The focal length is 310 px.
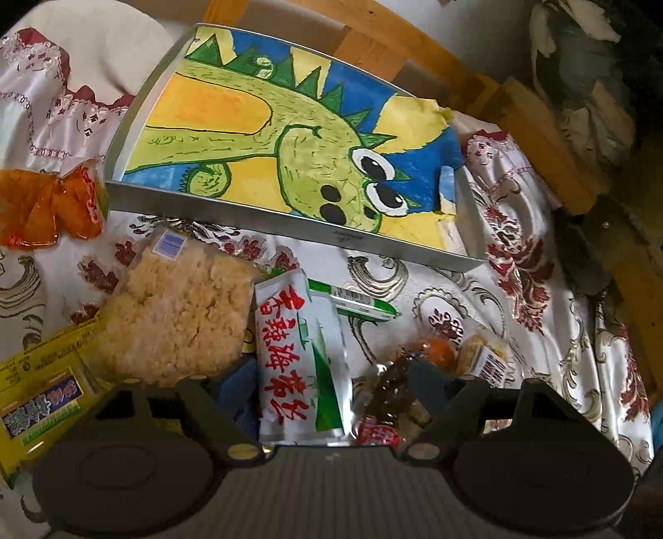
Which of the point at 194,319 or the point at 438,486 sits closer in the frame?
the point at 438,486

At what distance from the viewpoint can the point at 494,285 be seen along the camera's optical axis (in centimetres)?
31.5

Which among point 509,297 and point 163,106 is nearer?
point 163,106

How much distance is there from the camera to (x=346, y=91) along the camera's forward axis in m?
0.329

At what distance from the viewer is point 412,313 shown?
10.12 inches

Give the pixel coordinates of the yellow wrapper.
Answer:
[42, 398]

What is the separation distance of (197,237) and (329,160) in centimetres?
15.4

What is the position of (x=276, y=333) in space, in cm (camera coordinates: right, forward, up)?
(-2.9, 15.6, -2.4)

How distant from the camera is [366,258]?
0.256 m

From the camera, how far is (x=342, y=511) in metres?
0.044

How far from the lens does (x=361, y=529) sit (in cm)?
4.0

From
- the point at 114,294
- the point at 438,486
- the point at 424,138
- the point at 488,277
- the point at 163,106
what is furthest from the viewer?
the point at 424,138

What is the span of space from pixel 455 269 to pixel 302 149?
0.193 metres

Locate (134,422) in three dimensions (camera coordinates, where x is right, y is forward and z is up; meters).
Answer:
(-0.053, 0.064, -0.036)

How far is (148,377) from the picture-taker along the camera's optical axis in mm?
115

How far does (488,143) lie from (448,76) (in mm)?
194

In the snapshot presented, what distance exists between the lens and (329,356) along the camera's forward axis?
16.0 cm

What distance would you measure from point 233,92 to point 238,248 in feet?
0.593
